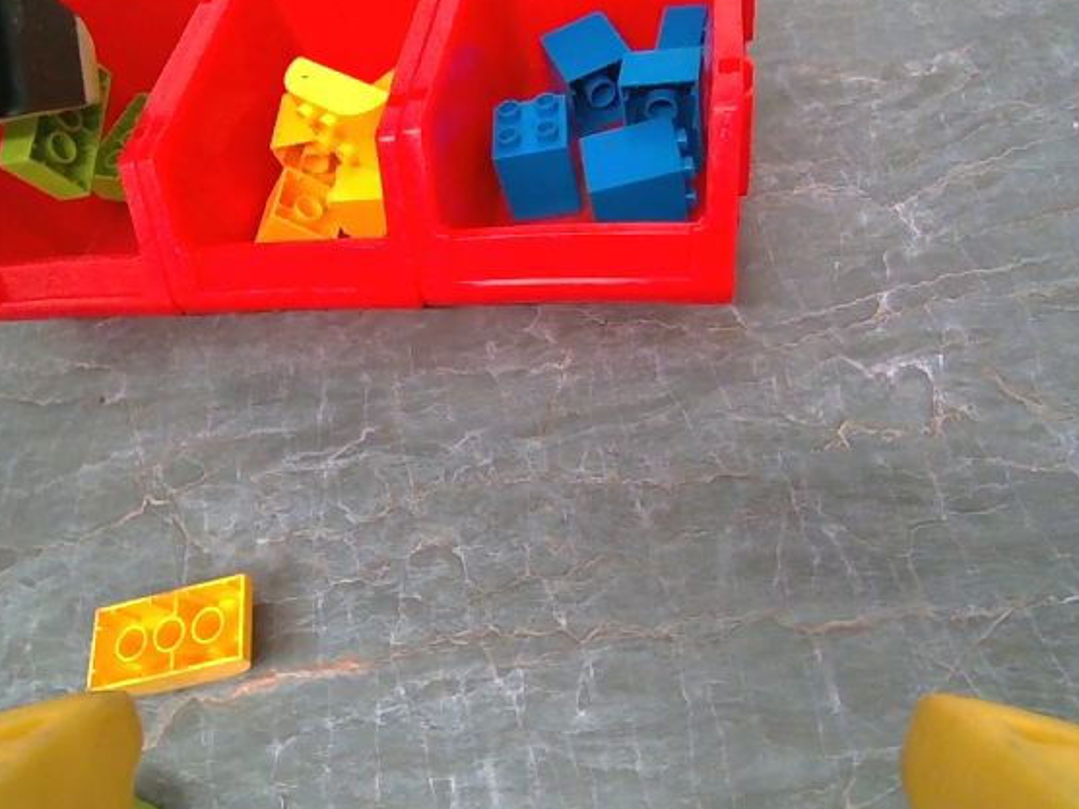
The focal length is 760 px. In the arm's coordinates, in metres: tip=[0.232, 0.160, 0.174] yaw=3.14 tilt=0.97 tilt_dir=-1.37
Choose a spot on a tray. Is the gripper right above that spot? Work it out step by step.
Tray: pixel (437, 268)
Spot straight below the gripper: (673, 798)
Error right in the image: about -0.068 m
Error up in the image: about 0.187 m
Image right, in the arm's axes = (cos(yaw), sin(yaw)) = (cos(3.14), sin(3.14)) = (-1.000, 0.002)
Image up, in the arm's axes = (-sin(yaw), cos(yaw)) = (-0.002, -1.000)
Move = error right * image right + error up * image up = -0.068 * (-1.000, 0.002) + 0.187 * (-0.002, -1.000) = (0.068, -0.187) m
New position = tip + move = (0.232, 0.160) + (0.068, -0.187) = (0.300, -0.027) m
Distance to move = sqrt(0.068^2 + (-0.187)^2) = 0.199 m
Lined up (within 0.02 m)? 0.199 >= 0.02, so no
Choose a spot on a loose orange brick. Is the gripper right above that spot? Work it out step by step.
Loose orange brick: pixel (171, 631)
Spot straight below the gripper: (673, 798)
Error right in the image: about -0.174 m
Error up in the image: about 0.057 m
Image right, in the arm's axes = (cos(yaw), sin(yaw)) = (cos(3.14), sin(3.14)) = (-1.000, 0.002)
Image up, in the arm's axes = (-sin(yaw), cos(yaw)) = (-0.002, -1.000)
Move = error right * image right + error up * image up = -0.174 * (-1.000, 0.002) + 0.057 * (-0.002, -1.000) = (0.174, -0.057) m
New position = tip + move = (0.232, 0.160) + (0.174, -0.057) = (0.406, 0.103) m
Distance to move = sqrt(0.174^2 + (-0.057)^2) = 0.183 m
Lined up (within 0.02 m)? 0.183 >= 0.02, so no
